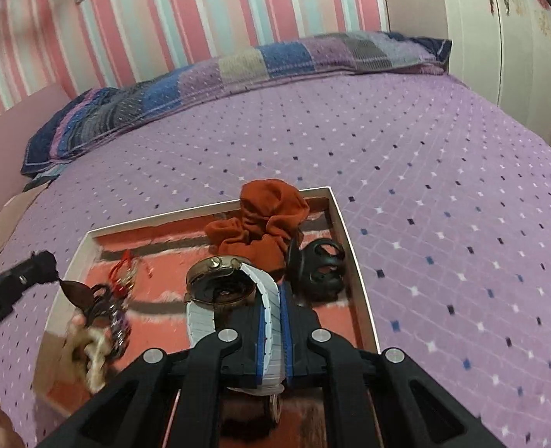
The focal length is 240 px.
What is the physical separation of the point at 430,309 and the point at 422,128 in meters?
0.354

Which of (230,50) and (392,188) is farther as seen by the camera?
(230,50)

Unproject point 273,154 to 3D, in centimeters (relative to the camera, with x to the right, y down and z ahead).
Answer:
(-0.3, -10.9, 36.8)

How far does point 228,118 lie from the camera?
56.1 cm

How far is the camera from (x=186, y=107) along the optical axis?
0.755m

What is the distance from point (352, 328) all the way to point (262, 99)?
650 millimetres

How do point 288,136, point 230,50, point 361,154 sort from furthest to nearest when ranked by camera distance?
point 230,50
point 288,136
point 361,154

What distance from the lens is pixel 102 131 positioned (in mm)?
780

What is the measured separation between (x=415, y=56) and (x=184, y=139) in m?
0.961

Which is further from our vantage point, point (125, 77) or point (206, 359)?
point (125, 77)

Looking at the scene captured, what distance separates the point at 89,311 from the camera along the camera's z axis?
0.614ft

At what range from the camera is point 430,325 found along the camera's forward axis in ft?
0.491

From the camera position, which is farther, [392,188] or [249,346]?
[392,188]

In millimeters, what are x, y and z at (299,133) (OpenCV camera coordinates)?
(44, -162, 408)

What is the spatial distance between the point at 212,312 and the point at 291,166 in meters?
0.248

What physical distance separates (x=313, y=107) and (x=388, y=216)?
379 millimetres

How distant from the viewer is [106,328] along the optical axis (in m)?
0.174

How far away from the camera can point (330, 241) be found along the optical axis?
0.617 feet

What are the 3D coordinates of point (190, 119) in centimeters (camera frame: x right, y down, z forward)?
(-25.2, -31.4, 63.8)

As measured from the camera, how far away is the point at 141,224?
0.867ft

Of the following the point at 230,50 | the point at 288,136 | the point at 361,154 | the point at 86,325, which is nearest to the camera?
the point at 86,325

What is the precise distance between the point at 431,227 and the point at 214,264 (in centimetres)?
22.0

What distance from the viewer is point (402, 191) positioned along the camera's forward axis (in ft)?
0.851
